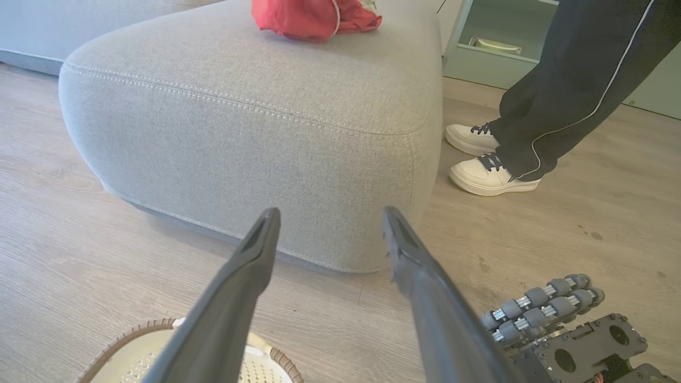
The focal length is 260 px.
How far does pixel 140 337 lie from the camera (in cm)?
27.8

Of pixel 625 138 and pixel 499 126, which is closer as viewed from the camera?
pixel 499 126

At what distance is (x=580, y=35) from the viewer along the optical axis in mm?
510

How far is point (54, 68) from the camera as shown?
0.856 meters

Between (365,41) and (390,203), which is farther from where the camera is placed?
(365,41)

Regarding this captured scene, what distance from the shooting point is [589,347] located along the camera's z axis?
0.989 ft

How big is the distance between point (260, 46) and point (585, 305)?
53.4 centimetres

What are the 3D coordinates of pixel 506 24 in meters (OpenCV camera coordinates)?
(0.905, -0.862, 1.369)

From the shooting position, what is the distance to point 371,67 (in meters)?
0.345

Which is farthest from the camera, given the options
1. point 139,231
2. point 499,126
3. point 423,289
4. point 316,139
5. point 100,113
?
point 499,126

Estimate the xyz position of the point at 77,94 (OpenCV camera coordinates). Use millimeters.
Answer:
(-350, -120, 333)

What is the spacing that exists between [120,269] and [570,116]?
1.026m

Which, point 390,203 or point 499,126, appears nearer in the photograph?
point 390,203

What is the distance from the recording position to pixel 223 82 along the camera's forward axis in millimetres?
305

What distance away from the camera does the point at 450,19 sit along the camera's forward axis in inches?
55.09

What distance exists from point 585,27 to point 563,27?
0.056m

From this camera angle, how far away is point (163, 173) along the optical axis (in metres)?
0.374

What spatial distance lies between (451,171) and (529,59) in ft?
3.575

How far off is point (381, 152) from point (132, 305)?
0.489 m

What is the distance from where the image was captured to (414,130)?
30.2cm

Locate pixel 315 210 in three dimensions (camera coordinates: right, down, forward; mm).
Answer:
(-29, 33, 328)

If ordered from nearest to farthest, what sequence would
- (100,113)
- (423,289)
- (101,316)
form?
(423,289), (100,113), (101,316)

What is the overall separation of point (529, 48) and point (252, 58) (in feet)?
5.512
